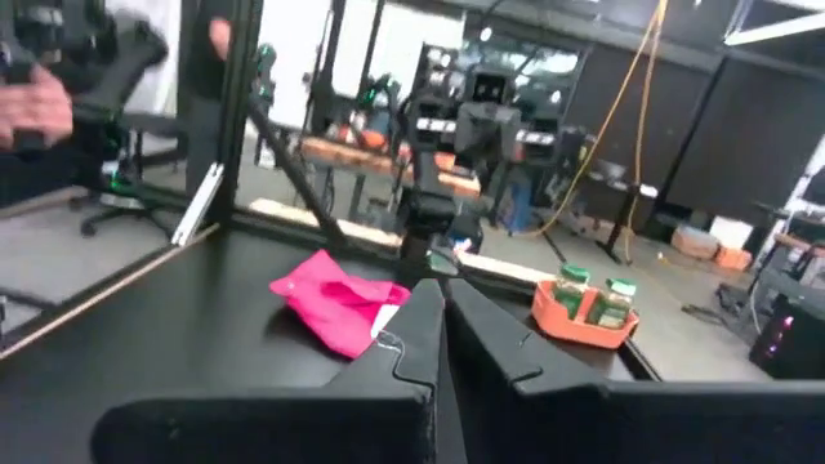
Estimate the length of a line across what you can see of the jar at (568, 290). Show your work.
True span ~ 6.5 cm
Endpoints: (563, 304), (578, 267)
Apparent span = sqrt((578 - 563)**2 + (304 - 267)**2) = 40 px
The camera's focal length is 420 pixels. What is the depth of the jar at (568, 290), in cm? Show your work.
Depth = focal length * true span / apparent span = 420 * 6.5 / 40 = 68.2 cm
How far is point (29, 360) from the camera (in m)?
0.392
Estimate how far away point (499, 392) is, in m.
0.065
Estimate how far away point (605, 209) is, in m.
4.400
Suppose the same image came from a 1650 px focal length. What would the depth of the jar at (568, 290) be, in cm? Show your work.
Depth = focal length * true span / apparent span = 1650 * 6.5 / 40 = 268.1 cm
